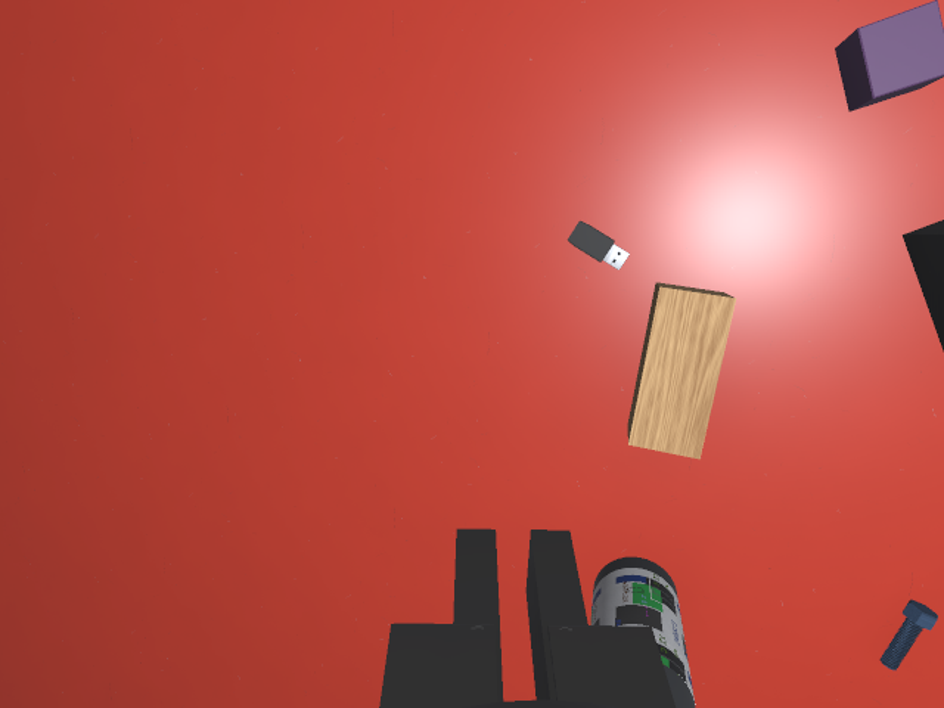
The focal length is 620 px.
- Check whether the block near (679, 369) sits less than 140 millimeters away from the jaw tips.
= no
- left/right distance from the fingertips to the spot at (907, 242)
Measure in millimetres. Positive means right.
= 236
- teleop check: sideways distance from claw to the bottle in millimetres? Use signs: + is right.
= 94
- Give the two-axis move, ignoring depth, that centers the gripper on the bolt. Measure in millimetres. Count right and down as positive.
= (258, 222)
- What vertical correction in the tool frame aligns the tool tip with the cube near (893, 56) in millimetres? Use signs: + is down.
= -94
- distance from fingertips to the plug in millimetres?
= 277
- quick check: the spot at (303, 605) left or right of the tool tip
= left
